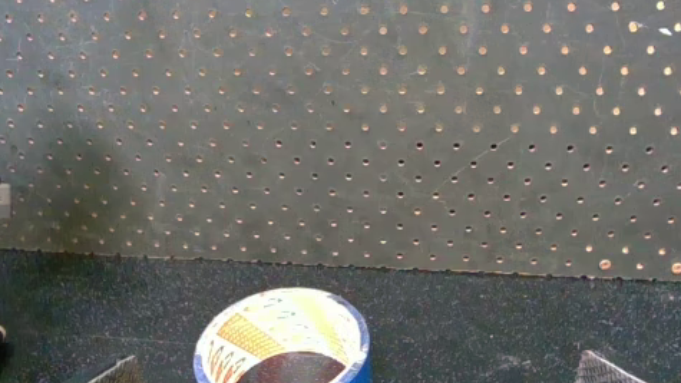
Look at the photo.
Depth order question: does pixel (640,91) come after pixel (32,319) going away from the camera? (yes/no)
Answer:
no
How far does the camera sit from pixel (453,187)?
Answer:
Depth: 341 millimeters.
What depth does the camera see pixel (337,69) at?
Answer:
It's roughly 324 millimeters from the lens.
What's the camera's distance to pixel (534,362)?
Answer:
The camera is 282 millimeters from pixel (534,362).
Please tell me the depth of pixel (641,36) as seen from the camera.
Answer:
I'd say 284 millimeters.
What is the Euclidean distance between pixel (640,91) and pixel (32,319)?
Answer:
It's about 451 millimeters.
